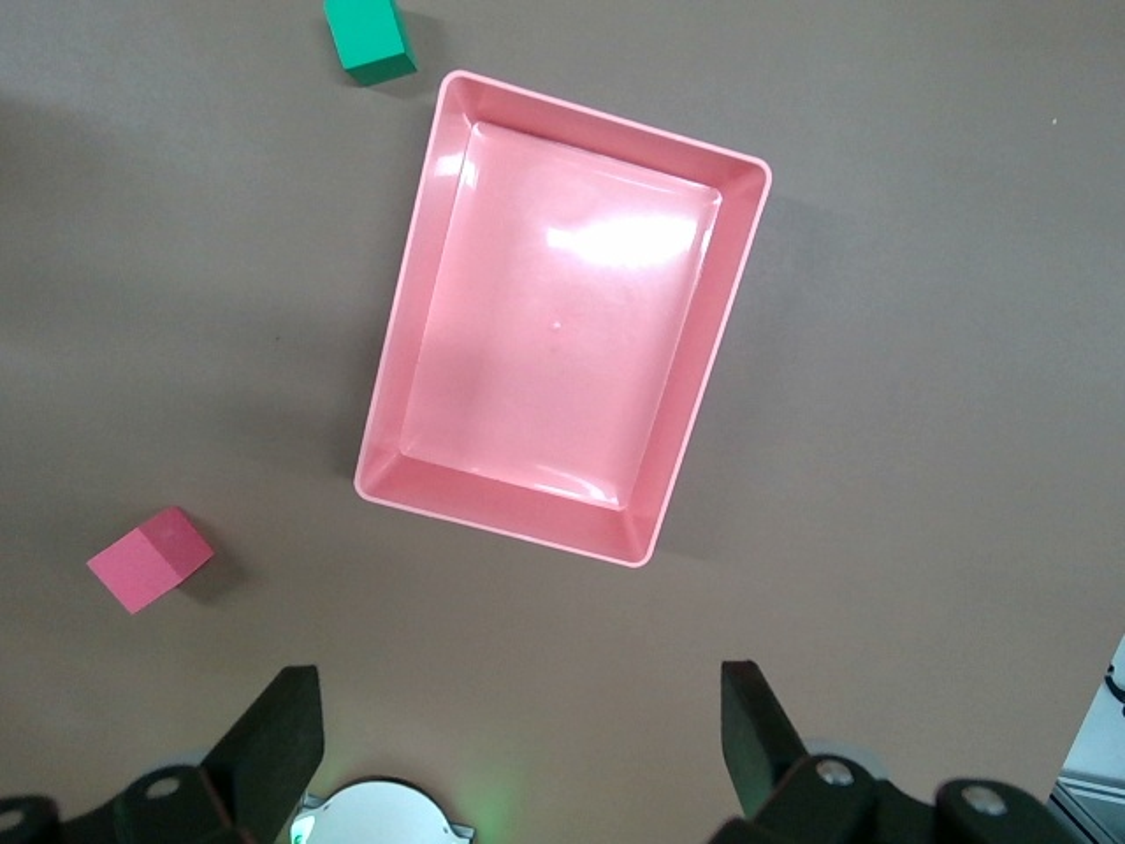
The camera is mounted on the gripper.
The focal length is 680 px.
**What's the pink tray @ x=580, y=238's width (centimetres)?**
About 24.3 centimetres.

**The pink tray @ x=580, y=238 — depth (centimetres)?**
Around 58.2 centimetres.

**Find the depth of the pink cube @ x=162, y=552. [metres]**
Close to 0.590 metres.

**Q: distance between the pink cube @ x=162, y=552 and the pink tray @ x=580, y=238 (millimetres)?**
~455 millimetres

